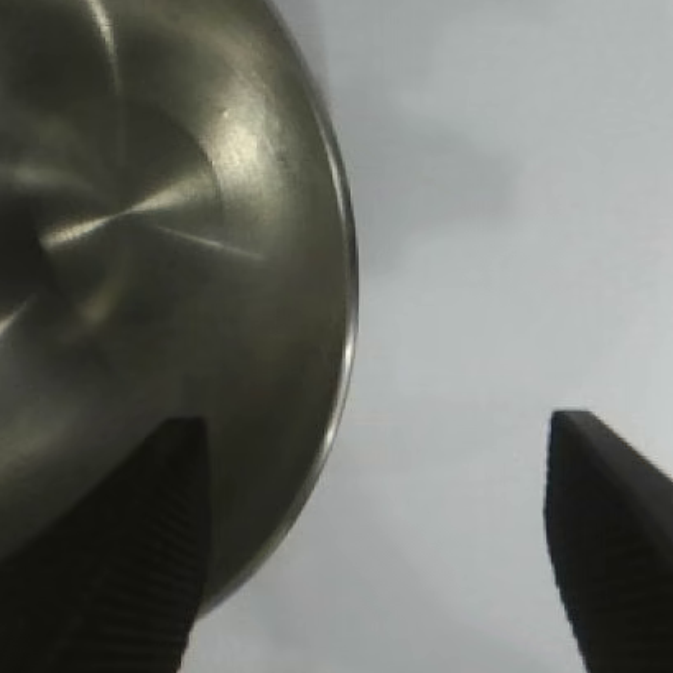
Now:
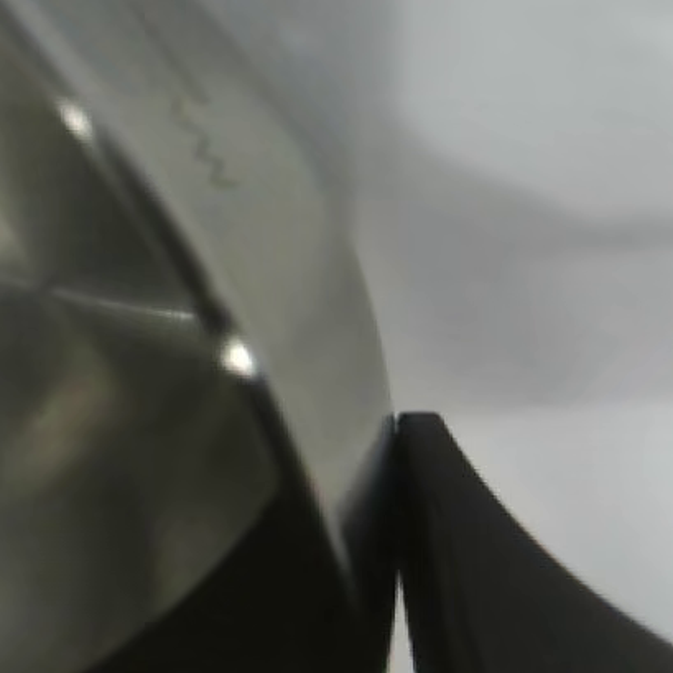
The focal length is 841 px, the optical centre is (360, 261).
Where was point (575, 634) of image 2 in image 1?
on the gripper
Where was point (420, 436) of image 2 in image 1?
on the gripper
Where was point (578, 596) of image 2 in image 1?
on the gripper
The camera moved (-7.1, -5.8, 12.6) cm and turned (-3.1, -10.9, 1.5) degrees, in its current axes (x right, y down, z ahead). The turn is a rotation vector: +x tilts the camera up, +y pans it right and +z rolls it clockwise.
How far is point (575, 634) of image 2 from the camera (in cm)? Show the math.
Match in image 1: it moves with the camera, so can't triangulate
Depth ≈ 6.7 cm
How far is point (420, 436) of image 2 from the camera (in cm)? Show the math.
Match in image 1: it moves with the camera, so can't triangulate
Depth ≈ 10.9 cm
